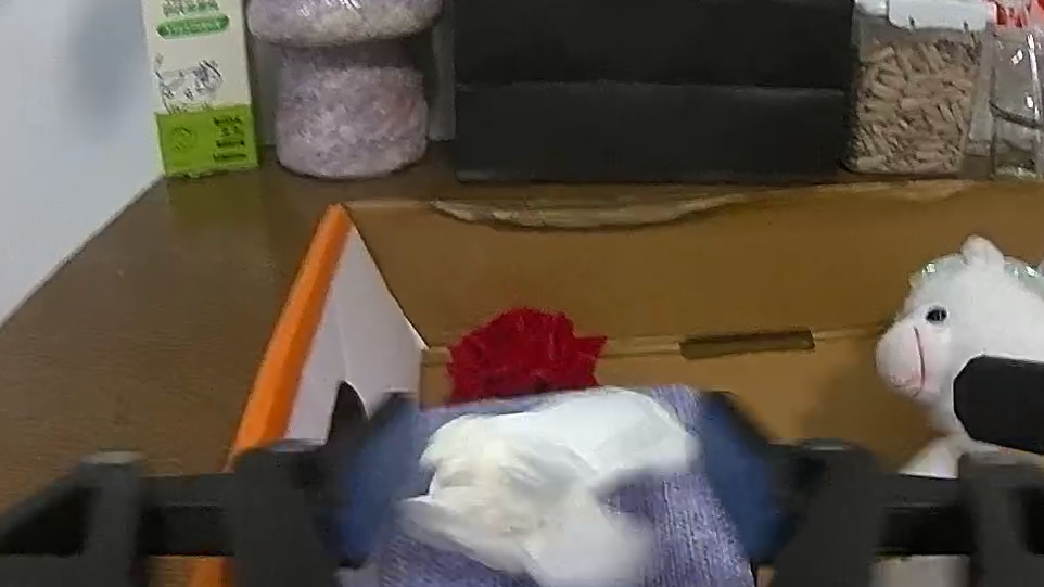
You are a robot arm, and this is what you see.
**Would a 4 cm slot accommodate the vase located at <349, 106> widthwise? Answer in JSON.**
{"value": false}

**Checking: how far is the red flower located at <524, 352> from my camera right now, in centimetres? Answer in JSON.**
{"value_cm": 28.0}

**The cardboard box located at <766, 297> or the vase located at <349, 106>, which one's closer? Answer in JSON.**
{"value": "cardboard box"}

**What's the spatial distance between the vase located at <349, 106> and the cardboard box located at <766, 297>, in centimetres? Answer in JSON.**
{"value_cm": 31.2}

